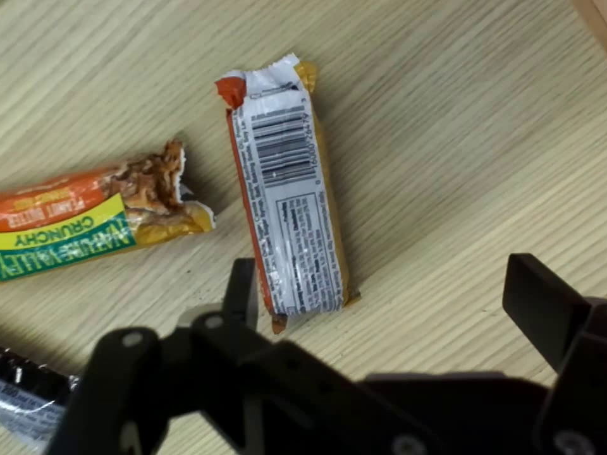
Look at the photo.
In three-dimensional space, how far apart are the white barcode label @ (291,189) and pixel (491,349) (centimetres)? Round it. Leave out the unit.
14
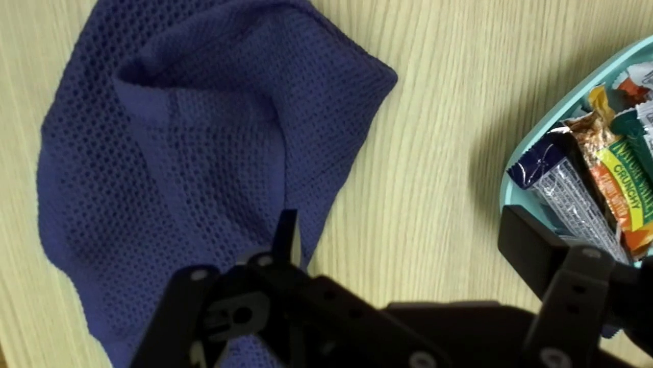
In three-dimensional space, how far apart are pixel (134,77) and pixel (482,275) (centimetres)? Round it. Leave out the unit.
28
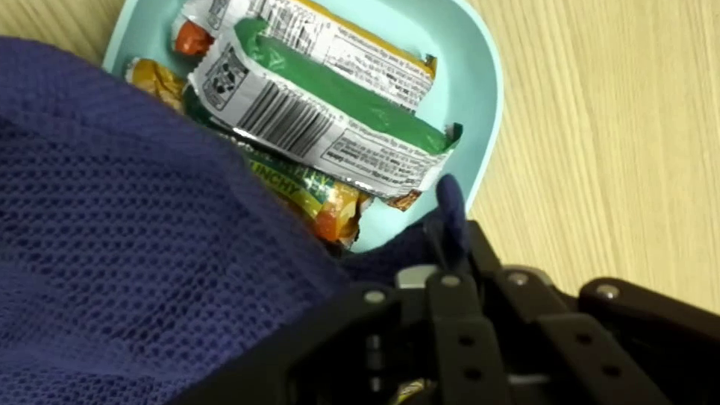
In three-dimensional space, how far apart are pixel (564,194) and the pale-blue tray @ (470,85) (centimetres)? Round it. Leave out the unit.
12
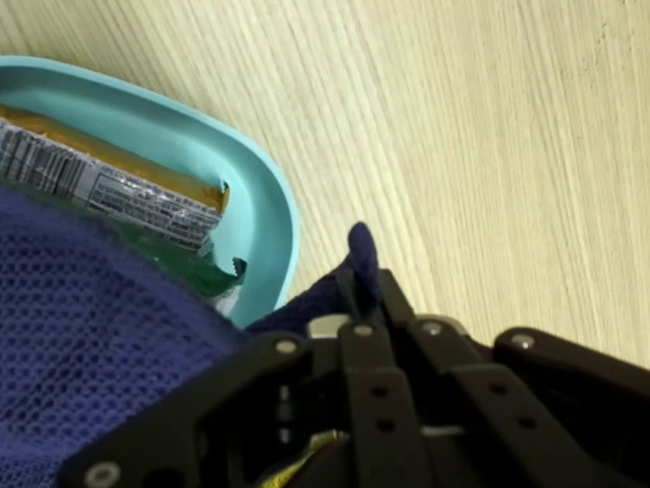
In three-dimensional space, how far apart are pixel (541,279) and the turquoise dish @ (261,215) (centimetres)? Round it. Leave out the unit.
20
